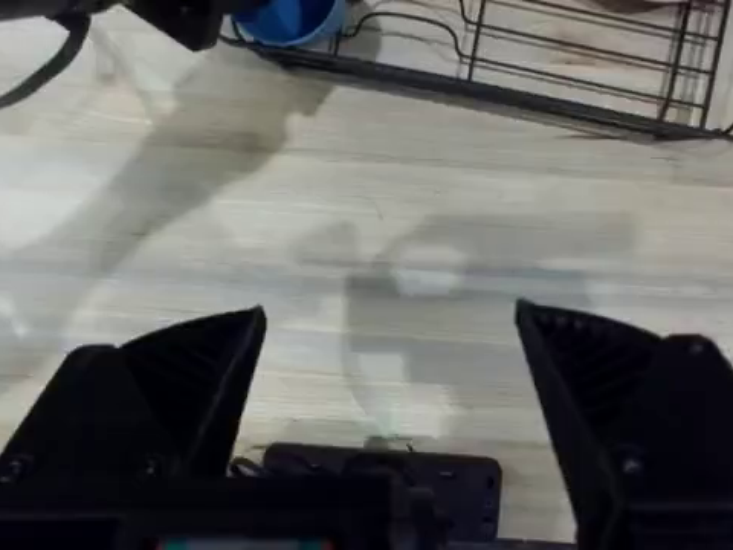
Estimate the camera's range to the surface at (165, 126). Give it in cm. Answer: 47.0 cm
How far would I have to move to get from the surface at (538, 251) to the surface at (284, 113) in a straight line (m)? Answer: 0.241 m
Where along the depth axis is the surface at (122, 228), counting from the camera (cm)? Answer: 47.6 cm
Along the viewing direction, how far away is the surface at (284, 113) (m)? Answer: 0.466 m
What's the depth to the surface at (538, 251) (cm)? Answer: 46.5 cm
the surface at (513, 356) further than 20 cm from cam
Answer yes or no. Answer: yes
